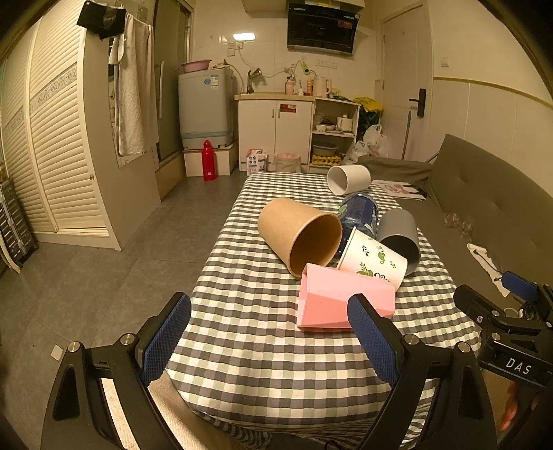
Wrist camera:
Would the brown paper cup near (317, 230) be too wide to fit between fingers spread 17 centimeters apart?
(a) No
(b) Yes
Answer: (a) No
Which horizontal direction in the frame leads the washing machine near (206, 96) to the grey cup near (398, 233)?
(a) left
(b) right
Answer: (b) right
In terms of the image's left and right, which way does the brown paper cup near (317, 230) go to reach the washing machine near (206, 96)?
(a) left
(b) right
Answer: (a) left
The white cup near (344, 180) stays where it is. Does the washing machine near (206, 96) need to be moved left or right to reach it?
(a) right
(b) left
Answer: (a) right
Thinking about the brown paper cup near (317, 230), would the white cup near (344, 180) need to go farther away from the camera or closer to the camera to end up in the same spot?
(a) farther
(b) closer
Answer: (b) closer
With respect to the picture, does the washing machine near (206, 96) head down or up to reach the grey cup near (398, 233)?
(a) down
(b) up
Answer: (a) down
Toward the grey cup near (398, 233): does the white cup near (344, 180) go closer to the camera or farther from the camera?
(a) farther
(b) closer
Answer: (b) closer
